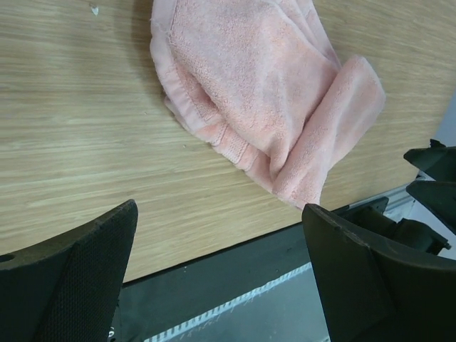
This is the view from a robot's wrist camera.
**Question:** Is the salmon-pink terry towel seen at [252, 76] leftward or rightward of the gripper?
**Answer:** I'd say right.

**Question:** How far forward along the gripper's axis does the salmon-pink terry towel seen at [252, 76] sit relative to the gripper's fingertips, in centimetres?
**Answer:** 14.3 cm ahead.

